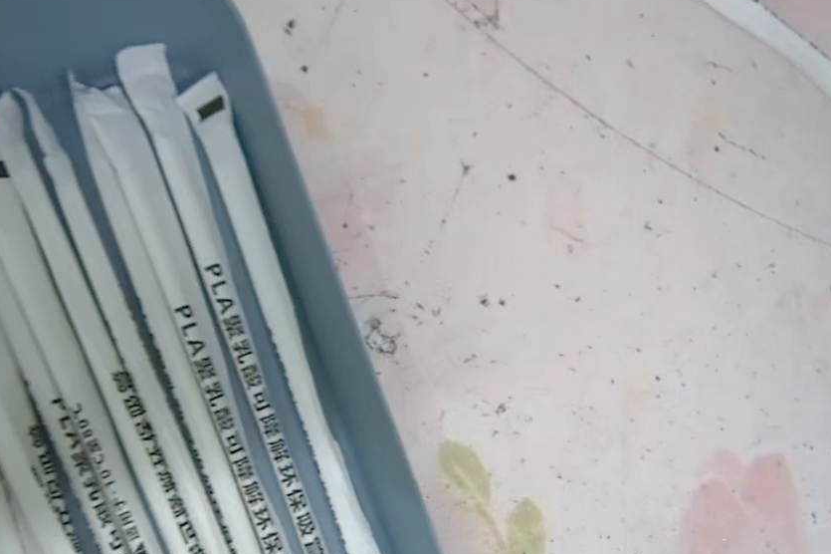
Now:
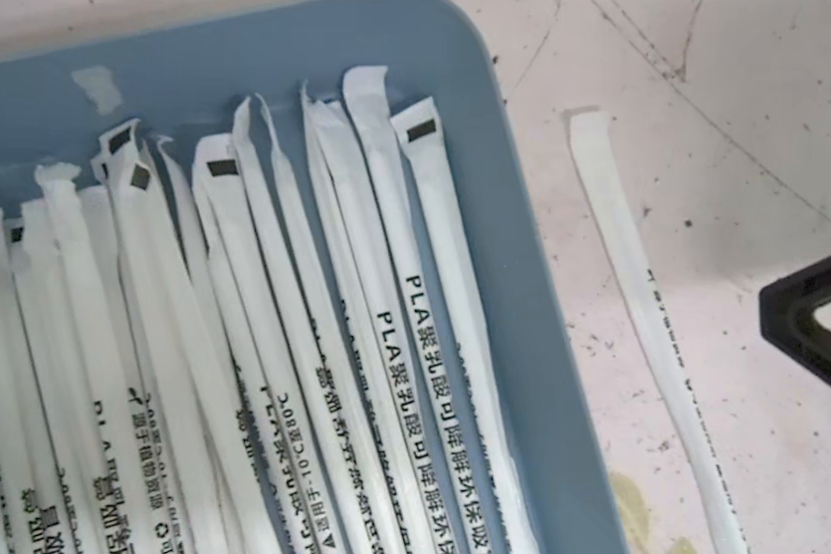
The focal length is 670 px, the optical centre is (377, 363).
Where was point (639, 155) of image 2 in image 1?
[453, 110]
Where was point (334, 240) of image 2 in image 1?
[122, 235]
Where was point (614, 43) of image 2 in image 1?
out of view
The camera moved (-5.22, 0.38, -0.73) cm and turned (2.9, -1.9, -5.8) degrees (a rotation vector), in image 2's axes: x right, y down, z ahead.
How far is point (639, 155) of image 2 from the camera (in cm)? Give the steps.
In image 1: (453, 110)
Lens distortion: small, but non-square pixels can throw off triangulation
Depth by eye ≈ 23.8 cm
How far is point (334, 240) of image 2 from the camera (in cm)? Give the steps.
In image 1: (122, 235)
Lens distortion: small, but non-square pixels can throw off triangulation
Depth by eye ≈ 21.1 cm
